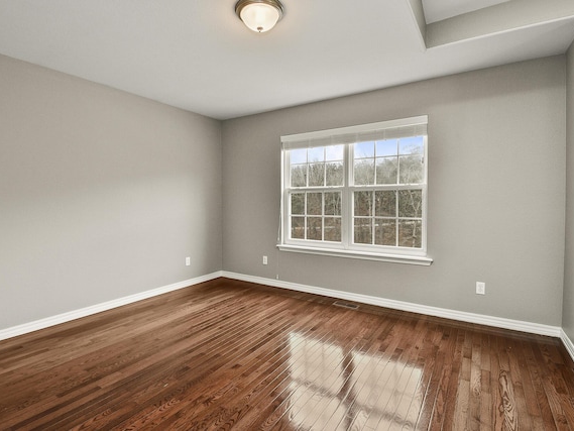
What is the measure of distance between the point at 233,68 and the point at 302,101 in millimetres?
1296

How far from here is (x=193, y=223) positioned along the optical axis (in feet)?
15.3

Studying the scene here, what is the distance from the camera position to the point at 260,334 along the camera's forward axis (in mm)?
2945

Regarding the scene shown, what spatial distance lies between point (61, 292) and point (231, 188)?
104 inches

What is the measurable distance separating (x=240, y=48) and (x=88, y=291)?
3.03m

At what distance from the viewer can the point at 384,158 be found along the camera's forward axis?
12.5ft

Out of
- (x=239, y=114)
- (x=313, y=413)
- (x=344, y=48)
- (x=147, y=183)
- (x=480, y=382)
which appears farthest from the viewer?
(x=239, y=114)

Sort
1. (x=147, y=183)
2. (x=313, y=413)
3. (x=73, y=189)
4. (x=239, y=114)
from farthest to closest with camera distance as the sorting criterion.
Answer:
(x=239, y=114), (x=147, y=183), (x=73, y=189), (x=313, y=413)

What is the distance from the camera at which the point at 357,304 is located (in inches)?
150

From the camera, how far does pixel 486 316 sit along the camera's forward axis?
317 cm

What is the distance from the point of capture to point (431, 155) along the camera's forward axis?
11.3 feet

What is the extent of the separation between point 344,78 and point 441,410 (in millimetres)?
3074

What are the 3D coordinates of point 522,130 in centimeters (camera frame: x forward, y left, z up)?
(298, -223, 80)

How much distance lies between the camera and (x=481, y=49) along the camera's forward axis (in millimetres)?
2751

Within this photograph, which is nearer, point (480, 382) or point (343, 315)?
point (480, 382)

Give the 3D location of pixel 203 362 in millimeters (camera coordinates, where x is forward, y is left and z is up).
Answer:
(2408, 656, -1152)

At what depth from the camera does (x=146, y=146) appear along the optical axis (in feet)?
13.1

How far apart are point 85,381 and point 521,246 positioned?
12.7ft

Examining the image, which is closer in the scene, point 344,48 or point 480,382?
point 480,382

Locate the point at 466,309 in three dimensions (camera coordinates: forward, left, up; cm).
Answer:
(327, -187, -98)

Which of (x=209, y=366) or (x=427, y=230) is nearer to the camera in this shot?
(x=209, y=366)

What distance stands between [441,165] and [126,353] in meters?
3.55

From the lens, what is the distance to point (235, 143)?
4.95 metres
